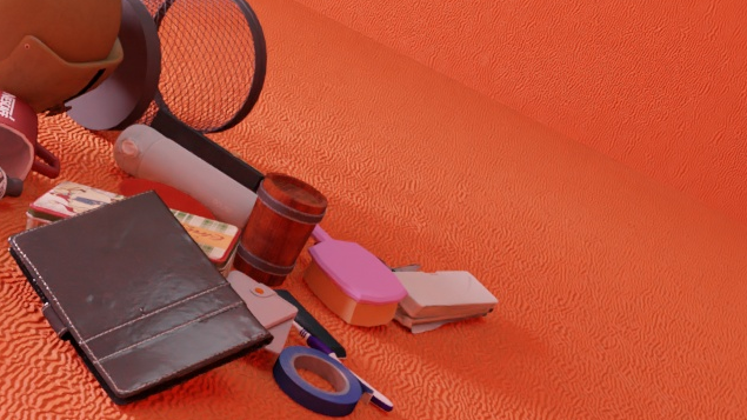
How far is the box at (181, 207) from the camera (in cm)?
110.1
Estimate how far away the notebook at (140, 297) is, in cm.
97.7
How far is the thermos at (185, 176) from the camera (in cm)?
132.6
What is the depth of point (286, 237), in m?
1.218
